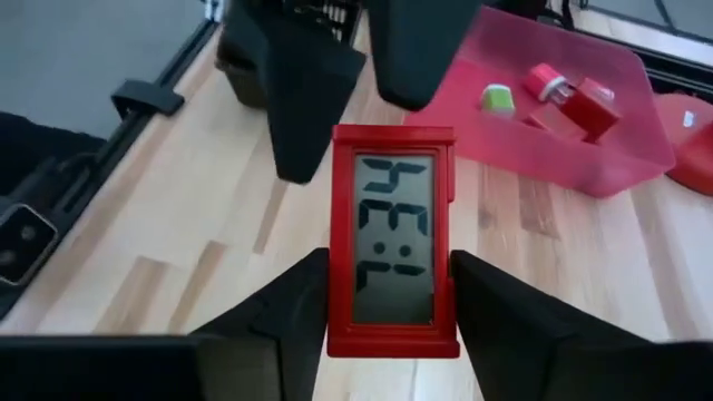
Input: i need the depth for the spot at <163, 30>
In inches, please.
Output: 65.3 in
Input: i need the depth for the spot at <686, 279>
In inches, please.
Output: 13.5 in
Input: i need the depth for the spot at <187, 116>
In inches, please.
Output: 13.5 in
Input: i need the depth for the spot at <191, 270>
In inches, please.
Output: 10.6 in
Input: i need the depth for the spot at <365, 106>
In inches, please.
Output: 15.5 in
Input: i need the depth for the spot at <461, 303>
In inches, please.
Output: 3.7 in
